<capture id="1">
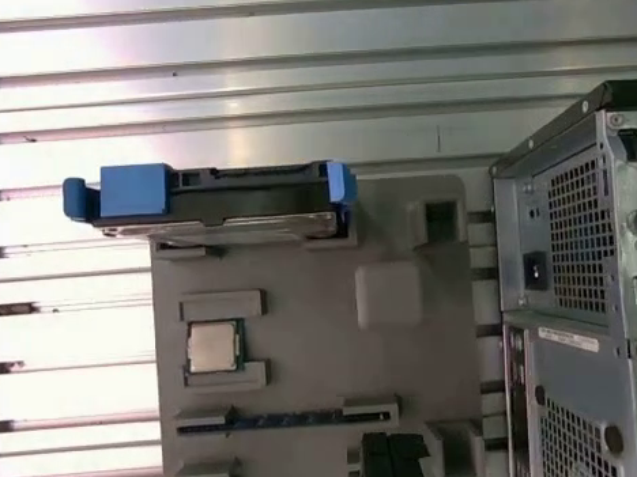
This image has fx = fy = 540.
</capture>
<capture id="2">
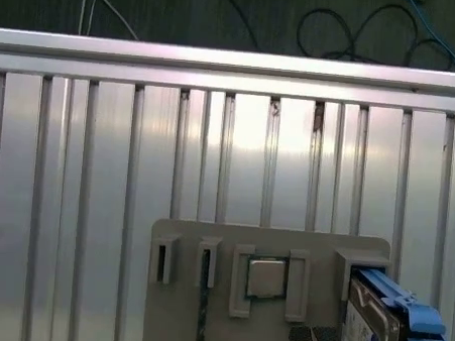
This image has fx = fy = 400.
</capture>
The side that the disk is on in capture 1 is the left.
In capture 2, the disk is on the right.
